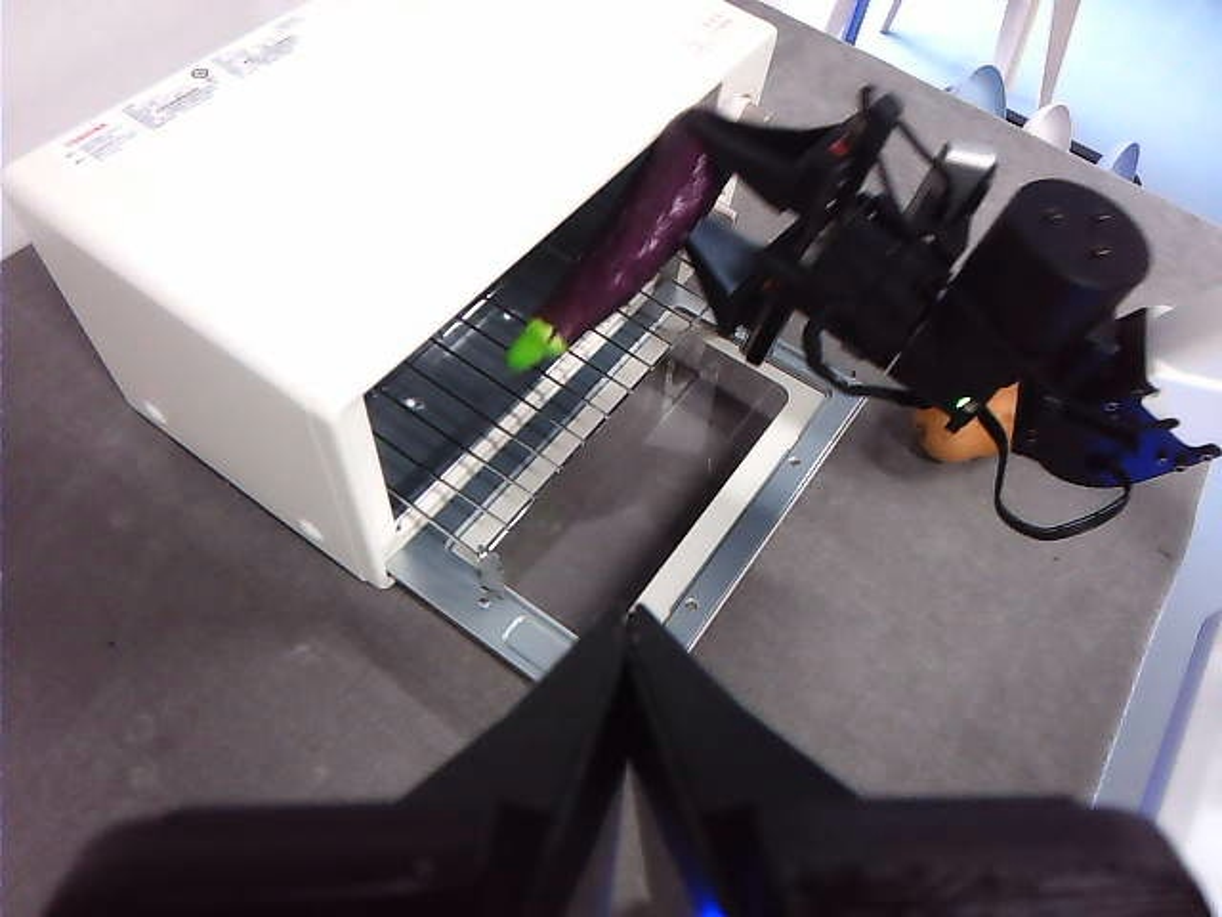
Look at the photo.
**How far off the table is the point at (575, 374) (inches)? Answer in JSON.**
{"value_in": 1.7}

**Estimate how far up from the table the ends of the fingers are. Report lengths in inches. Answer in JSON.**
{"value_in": 14.5}

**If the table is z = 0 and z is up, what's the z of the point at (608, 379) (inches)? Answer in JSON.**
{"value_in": 1.7}

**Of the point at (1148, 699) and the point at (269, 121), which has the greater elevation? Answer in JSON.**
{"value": "point at (269, 121)"}

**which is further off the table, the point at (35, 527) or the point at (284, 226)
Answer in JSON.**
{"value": "point at (284, 226)"}

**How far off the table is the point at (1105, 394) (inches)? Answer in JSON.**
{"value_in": 7.5}

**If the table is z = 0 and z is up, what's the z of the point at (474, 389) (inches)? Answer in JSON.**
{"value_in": 1.7}

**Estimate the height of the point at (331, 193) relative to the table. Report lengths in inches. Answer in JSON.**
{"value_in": 8.1}

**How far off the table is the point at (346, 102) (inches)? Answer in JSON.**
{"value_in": 8.1}

